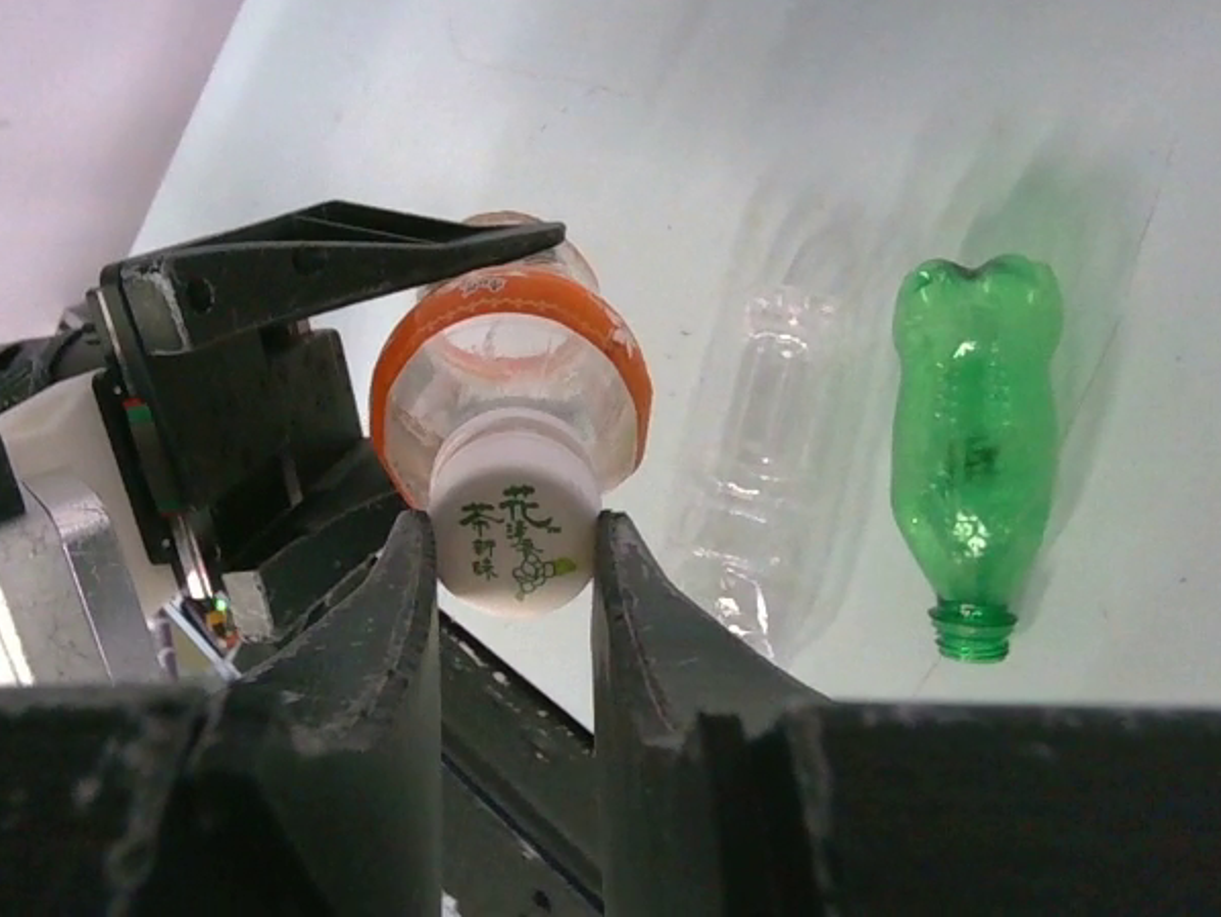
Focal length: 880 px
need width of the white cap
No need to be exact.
1 inch
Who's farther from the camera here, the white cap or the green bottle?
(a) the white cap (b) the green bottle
(b) the green bottle
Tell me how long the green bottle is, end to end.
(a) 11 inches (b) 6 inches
(b) 6 inches
